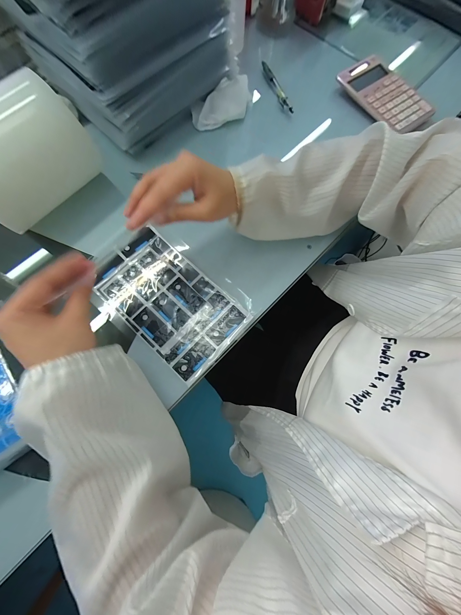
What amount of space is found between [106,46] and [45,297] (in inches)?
13.26

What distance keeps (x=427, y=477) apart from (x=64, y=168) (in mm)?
530

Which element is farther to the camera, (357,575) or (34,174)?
(34,174)

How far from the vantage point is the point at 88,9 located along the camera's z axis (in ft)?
0.88

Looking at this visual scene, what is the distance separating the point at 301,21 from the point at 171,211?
63.1 cm

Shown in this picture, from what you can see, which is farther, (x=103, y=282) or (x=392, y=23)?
(x=392, y=23)

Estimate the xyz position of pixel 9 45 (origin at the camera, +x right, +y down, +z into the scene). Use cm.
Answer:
(-35.4, -41.8, 36.1)

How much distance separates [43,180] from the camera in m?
0.32

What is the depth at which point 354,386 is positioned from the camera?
246mm

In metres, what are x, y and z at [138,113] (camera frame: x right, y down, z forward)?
(-0.147, -0.311, 0.361)

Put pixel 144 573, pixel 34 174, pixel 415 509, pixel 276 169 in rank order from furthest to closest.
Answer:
pixel 34 174
pixel 276 169
pixel 144 573
pixel 415 509

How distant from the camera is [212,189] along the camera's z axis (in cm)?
23.8

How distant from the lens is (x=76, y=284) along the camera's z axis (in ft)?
0.75

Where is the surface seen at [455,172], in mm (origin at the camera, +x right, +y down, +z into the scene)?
(219, -131, 219)

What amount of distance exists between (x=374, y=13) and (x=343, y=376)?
0.82 m

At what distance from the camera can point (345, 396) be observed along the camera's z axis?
24.0 centimetres

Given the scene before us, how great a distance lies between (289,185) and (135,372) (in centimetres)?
27.3

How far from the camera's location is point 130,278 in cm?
34.3

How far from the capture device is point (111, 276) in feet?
1.13

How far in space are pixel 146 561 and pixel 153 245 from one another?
35.6 cm

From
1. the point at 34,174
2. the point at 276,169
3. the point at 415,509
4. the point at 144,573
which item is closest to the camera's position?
the point at 415,509

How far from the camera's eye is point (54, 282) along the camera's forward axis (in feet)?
0.69
